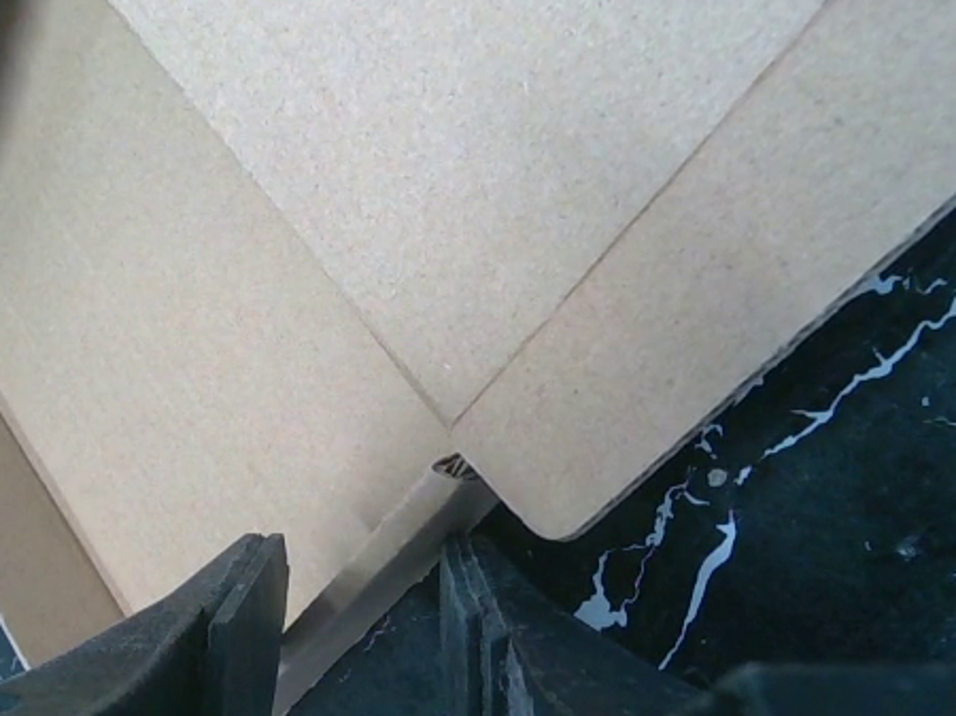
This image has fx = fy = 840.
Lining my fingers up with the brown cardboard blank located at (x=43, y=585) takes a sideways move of 8.6 cm left.
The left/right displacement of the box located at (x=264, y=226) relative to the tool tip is 2.0 cm left.
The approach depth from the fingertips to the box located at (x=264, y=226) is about 6.5 cm.
